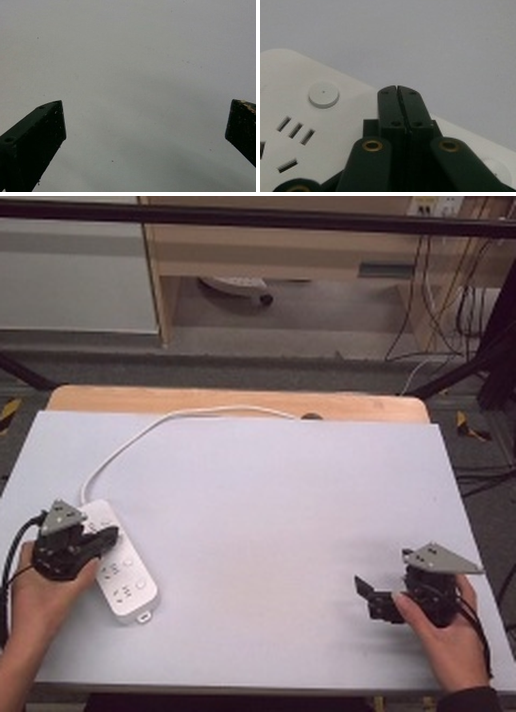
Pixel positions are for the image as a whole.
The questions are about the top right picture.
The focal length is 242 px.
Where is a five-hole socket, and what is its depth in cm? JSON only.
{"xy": [283, 144], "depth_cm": 10.1}
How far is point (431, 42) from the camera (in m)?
0.19
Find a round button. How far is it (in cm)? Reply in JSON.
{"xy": [323, 96], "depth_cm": 11.5}
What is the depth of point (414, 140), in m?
0.08
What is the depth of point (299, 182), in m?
0.06
